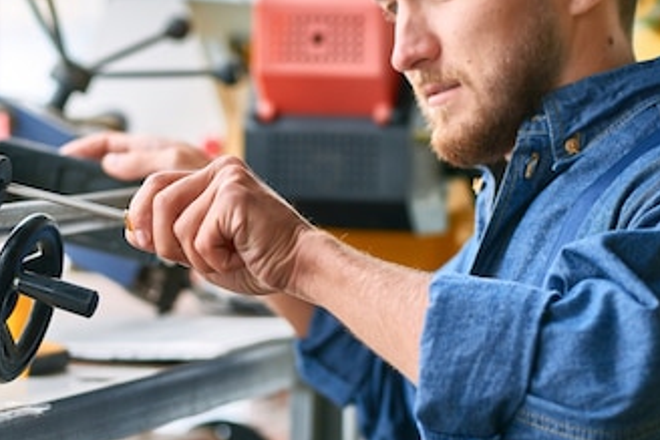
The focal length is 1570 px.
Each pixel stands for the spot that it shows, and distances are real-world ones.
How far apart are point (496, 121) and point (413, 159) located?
0.82 m

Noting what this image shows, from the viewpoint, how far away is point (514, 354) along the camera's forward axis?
3.50 ft

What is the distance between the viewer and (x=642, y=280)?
1078mm

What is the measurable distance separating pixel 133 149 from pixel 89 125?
52 centimetres

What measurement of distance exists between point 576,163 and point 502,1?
0.16 m

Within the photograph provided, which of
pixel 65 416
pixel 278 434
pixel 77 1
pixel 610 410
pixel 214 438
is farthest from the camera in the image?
pixel 77 1

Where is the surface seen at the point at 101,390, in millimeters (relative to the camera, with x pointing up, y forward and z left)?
(-159, 1459, 213)

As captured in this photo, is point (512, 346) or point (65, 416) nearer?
point (512, 346)

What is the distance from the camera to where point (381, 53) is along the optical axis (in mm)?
2254

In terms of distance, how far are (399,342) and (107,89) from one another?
67.0 inches

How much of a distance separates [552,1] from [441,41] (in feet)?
0.35

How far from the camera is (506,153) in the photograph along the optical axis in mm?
1484

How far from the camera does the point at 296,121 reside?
230 centimetres

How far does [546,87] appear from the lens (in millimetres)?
1430

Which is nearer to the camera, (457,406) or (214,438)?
(457,406)

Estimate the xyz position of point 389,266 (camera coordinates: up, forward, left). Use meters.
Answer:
(-0.03, 1.17, -0.04)

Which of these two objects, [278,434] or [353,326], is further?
[278,434]

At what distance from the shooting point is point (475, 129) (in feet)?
4.77

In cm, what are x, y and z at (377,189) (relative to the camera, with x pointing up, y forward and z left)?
(4, 225, -7)

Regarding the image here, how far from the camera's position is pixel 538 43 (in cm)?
141

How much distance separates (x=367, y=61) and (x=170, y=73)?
35cm

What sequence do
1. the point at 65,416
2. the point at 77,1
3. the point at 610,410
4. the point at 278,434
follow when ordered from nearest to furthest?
1. the point at 610,410
2. the point at 65,416
3. the point at 278,434
4. the point at 77,1

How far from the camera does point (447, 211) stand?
7.98 ft
